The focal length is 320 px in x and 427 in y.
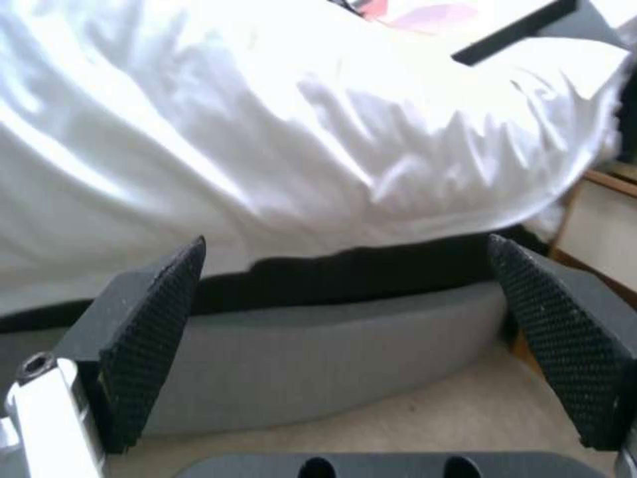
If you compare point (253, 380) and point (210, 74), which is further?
point (253, 380)

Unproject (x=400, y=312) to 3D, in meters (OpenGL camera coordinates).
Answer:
(0.161, -0.109, -0.636)

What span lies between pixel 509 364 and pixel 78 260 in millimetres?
1001

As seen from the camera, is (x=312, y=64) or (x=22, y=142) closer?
(x=22, y=142)

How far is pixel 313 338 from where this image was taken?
54.2 centimetres

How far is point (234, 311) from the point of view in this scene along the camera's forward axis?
0.51 metres

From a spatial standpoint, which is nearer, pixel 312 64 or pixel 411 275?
pixel 312 64

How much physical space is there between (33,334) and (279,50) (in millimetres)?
409

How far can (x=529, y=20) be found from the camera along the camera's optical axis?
0.68 m

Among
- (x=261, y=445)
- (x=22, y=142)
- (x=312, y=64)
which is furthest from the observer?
(x=261, y=445)

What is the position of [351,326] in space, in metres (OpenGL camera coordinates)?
(0.058, -0.116, -0.572)

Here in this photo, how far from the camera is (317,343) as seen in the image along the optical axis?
0.55 meters

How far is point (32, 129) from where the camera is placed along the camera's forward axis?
0.921 ft

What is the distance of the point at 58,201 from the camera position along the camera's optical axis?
0.30m

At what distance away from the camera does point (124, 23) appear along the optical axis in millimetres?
321

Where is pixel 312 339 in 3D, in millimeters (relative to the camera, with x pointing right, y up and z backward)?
(-10, -127, -543)

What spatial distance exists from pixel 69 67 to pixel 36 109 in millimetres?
41

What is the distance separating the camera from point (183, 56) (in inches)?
13.58

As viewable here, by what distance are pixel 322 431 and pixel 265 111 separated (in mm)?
437

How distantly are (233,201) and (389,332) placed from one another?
0.38 m

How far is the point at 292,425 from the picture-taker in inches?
23.38

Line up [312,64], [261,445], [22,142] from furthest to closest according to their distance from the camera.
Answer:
[261,445] > [312,64] > [22,142]

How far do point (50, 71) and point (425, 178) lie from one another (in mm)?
424
